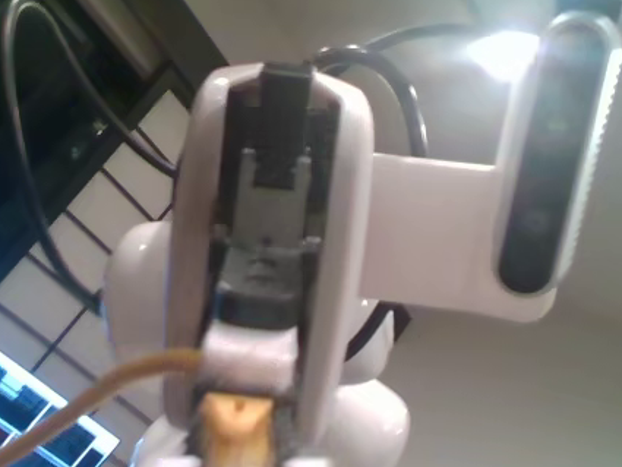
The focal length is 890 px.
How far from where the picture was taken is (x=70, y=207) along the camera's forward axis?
295.7 centimetres

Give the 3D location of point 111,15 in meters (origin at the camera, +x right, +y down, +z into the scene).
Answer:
(-0.637, -0.696, 2.870)

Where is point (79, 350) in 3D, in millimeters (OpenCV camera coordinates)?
(-784, 396, 2975)

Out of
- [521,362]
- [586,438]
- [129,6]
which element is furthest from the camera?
[521,362]

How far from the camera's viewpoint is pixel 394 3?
258.6cm

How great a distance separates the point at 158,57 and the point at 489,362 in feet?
5.44

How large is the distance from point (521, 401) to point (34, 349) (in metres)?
1.73

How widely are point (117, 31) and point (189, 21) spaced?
0.765 feet

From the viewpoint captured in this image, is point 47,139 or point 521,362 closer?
point 47,139

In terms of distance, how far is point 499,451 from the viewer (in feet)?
10.38

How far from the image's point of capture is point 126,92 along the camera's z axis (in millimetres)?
3000

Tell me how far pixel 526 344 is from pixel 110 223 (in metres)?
1.61

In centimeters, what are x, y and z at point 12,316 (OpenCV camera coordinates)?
(-96.0, 26.8, 282.0)

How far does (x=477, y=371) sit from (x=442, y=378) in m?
0.14

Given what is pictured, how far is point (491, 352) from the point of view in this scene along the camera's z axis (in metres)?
3.46

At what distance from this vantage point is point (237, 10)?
292.4 cm

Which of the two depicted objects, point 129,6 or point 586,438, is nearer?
point 129,6

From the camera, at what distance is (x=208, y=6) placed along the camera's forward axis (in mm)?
2845

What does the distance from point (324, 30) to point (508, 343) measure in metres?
1.40

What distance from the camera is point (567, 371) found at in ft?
10.76

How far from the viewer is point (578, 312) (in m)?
3.41

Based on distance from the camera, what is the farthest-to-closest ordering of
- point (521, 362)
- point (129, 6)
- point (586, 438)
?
point (521, 362) > point (586, 438) > point (129, 6)

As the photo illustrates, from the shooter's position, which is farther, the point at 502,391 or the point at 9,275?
the point at 502,391
